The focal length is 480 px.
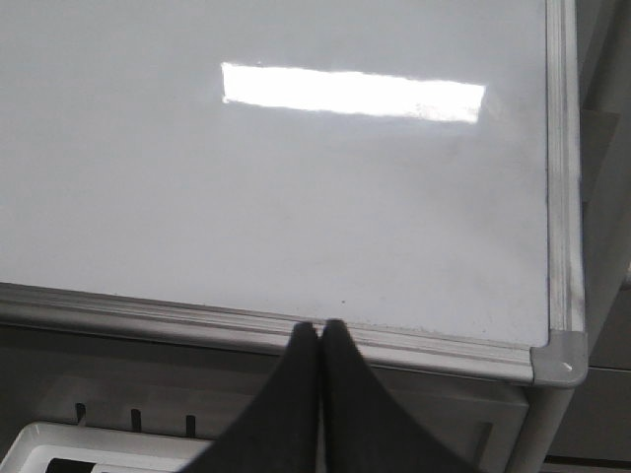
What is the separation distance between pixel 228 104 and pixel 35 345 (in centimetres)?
19.0

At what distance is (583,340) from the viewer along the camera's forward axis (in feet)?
0.871

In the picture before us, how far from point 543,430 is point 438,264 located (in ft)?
0.424

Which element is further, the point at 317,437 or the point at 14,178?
the point at 14,178

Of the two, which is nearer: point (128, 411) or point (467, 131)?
point (467, 131)

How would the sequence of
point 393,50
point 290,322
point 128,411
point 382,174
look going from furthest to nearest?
point 128,411 > point 393,50 > point 382,174 > point 290,322

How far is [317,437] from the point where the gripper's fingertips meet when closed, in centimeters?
3.7

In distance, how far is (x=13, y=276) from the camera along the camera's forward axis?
10.53 inches

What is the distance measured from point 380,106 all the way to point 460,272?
0.113 metres

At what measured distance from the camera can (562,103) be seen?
305 mm

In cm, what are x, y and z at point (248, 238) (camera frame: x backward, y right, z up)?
(-27.7, -4.1, -0.7)

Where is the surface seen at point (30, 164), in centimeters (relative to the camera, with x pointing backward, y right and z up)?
(-28.4, -16.9, 3.6)

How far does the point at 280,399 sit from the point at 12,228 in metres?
0.257

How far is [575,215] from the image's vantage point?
11.32 inches

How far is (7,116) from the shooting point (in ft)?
0.956

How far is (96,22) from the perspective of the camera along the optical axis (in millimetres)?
309

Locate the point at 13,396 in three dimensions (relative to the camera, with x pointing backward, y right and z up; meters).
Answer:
(-0.346, -0.218, -0.121)

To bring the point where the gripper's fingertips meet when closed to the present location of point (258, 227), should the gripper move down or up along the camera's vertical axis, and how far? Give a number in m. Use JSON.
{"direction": "up", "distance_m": 0.031}

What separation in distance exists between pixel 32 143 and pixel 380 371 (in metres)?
0.241

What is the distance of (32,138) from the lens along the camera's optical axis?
288mm

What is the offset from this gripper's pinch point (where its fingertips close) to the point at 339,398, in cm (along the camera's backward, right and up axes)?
(3.7, 0.3, 0.3)

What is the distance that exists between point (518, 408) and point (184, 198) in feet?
0.758

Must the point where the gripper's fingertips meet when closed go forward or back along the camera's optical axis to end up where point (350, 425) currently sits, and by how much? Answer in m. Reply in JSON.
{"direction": "back", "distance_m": 0.045}

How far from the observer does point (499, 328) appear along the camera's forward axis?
26.9 cm

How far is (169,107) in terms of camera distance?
29.6 cm

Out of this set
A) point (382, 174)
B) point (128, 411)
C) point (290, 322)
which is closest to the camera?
point (290, 322)

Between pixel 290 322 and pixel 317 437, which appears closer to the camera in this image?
pixel 317 437
